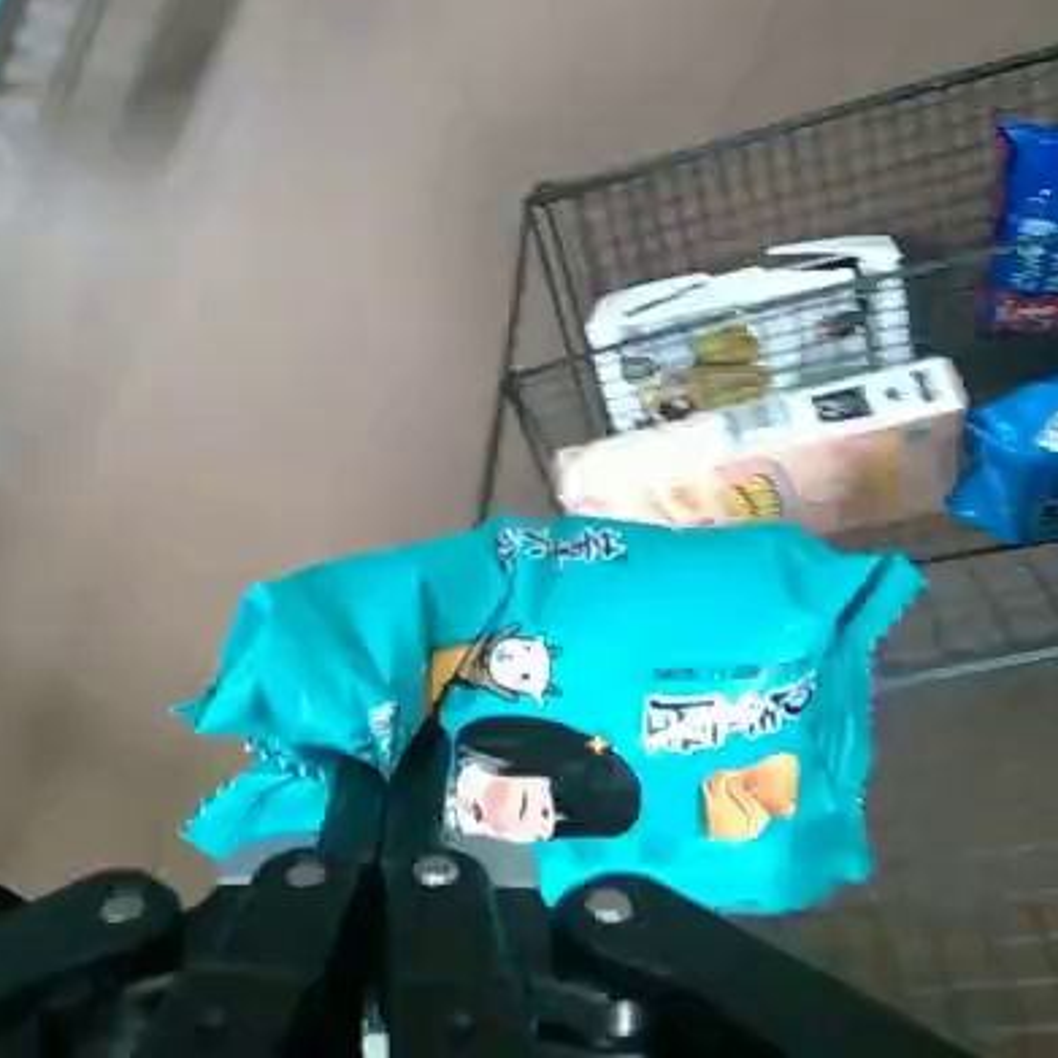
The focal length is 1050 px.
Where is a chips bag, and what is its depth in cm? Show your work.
Pixel: (650, 691)
Endpoints: (214, 685), (867, 725)
Apparent size = sqrt((867 - 214)^2 + (725 - 685)^2) = 654 px
Real size ≈ 9.5 cm
Depth = focal length * real size / apparent size = 1050 * 9.5 / 654 = 15.3 cm
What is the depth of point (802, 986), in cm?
9.0
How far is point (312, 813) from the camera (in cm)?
14.1
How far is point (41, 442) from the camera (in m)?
0.698
